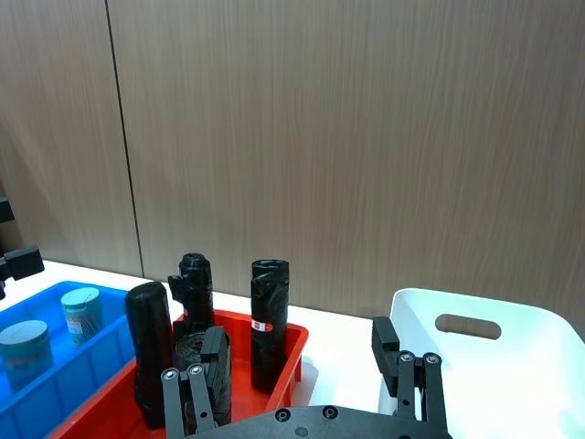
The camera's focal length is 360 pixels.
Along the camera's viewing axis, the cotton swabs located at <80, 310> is 49.3 centimetres out.
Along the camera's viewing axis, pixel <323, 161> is 55.9 centimetres out.
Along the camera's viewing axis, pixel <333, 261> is 60.4 centimetres out.
